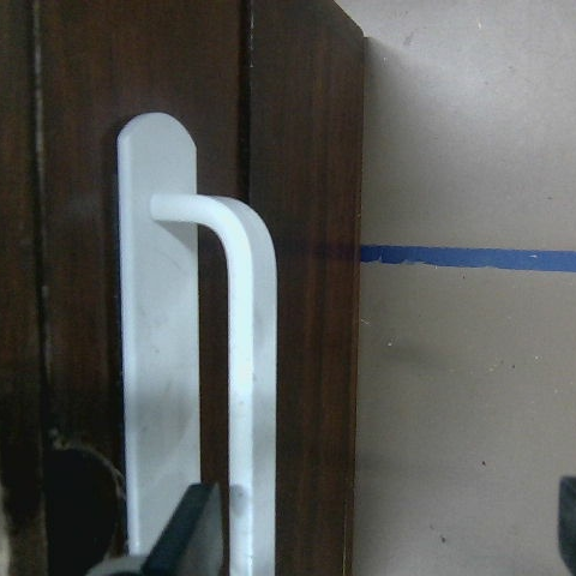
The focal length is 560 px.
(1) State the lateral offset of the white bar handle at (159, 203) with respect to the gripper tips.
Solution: Roughly 6.0 cm left for the white bar handle at (159, 203).
